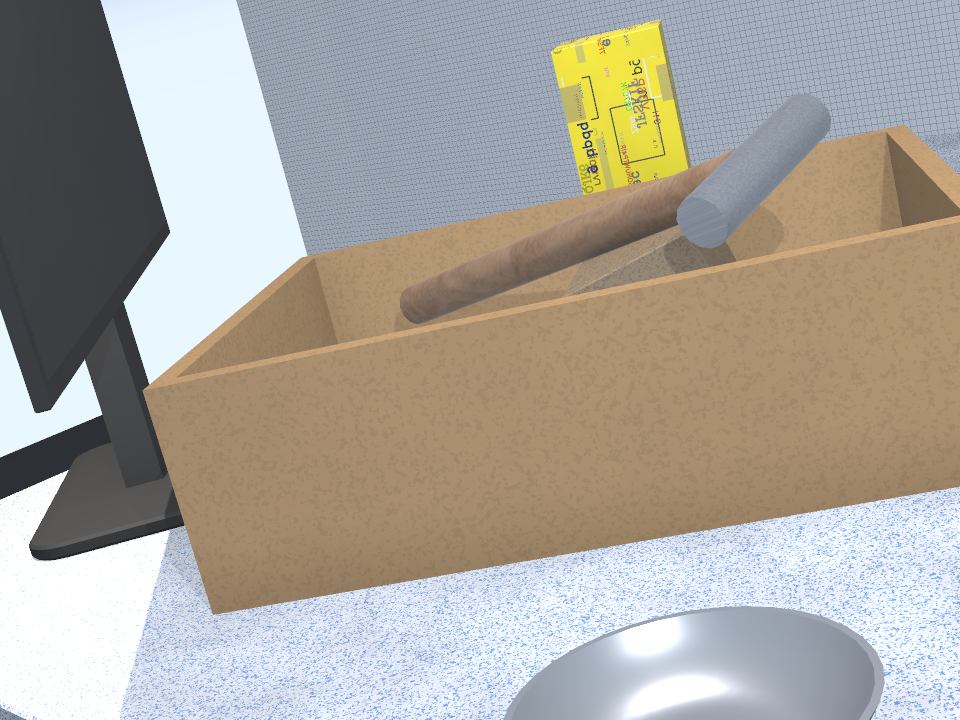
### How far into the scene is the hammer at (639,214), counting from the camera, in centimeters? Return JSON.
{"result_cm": 75.6}

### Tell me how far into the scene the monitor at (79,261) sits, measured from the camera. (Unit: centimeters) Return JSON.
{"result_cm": 82.1}

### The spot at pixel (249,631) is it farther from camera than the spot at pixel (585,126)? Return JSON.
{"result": false}

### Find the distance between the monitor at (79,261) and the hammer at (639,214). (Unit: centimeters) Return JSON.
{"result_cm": 31.4}

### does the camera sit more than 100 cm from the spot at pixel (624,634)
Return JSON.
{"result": false}

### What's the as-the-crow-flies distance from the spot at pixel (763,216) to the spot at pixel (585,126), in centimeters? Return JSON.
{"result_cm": 13.3}

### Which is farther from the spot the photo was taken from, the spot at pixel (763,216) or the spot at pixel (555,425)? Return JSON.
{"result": "spot at pixel (763,216)"}

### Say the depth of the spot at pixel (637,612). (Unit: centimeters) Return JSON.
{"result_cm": 61.7}

